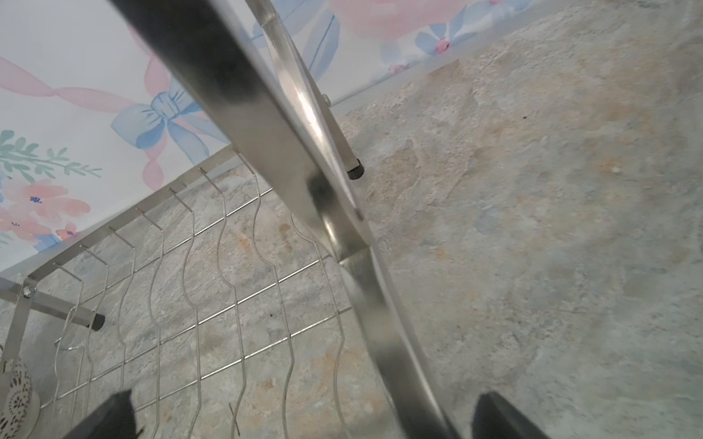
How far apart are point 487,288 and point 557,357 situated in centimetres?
4.9

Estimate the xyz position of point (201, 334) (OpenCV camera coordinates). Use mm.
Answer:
(-133, 94, 301)

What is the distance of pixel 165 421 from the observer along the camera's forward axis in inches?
10.78

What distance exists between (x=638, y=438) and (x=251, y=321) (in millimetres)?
239

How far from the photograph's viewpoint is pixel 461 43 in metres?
0.365

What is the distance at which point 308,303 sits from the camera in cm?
27.9

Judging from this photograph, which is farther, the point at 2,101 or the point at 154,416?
the point at 2,101

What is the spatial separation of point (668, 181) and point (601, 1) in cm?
16.8

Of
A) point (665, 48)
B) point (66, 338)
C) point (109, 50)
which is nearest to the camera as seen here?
point (665, 48)

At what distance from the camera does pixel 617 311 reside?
215 millimetres

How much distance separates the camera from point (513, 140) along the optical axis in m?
0.285

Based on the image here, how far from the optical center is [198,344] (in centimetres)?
29.6

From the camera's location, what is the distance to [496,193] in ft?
0.885

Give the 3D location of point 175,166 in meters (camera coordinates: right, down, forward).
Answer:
(-0.226, -0.064, 0.430)

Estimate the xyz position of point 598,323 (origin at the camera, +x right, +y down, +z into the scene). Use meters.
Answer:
(0.132, 0.053, 0.215)

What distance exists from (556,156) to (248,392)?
0.892ft

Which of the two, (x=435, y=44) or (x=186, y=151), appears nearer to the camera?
(x=435, y=44)

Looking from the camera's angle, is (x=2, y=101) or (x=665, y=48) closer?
(x=665, y=48)

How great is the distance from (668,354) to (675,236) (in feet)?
0.204

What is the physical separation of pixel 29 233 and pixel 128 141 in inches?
9.54

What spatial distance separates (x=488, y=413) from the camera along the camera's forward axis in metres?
0.094

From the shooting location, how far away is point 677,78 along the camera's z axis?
265 mm

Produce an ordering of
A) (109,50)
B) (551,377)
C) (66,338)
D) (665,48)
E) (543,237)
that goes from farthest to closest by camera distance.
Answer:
(66,338)
(109,50)
(665,48)
(543,237)
(551,377)
